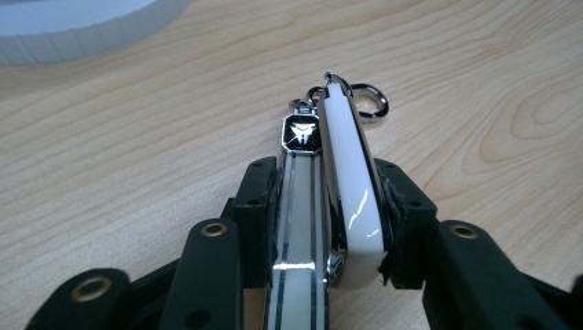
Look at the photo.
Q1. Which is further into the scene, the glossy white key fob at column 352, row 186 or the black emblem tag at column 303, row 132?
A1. the black emblem tag

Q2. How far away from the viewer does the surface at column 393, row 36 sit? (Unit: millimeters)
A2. 190 mm

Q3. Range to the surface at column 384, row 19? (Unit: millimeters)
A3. 199 mm

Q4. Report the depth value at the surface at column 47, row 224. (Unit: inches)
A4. 4.1 in

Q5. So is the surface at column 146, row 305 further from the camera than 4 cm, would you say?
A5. yes

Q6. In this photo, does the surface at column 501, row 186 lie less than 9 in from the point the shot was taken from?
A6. yes

